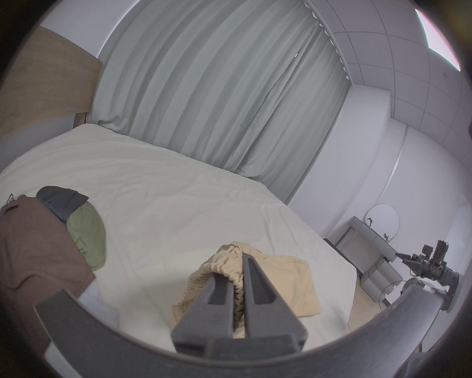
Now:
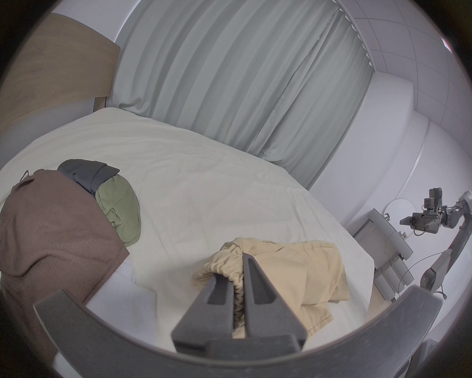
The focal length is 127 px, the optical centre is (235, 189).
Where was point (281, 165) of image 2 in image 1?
[259, 180]
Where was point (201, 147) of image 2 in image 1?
[175, 167]
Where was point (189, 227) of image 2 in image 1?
[150, 253]
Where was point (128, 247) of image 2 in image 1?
[95, 271]
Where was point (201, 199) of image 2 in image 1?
[165, 225]
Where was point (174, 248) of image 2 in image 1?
[135, 273]
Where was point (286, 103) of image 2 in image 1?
[261, 120]
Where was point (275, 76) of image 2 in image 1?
[251, 93]
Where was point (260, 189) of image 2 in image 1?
[230, 209]
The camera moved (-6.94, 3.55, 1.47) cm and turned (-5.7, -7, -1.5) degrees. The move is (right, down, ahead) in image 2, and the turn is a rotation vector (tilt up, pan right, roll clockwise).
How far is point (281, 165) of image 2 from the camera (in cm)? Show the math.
Match in image 1: (259, 180)
Lens distortion: small
With the camera's turn undone = (259, 180) rotated by (5.7, 7, 1.5) degrees = (276, 168)
Disparity in x = 276 − 281 = -5 px, too small to triangulate
Depth by eye ≈ 159.9 cm
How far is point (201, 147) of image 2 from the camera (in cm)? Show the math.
Match in image 1: (175, 167)
Lens distortion: too large to triangulate
Depth by eye ≈ 75.0 cm
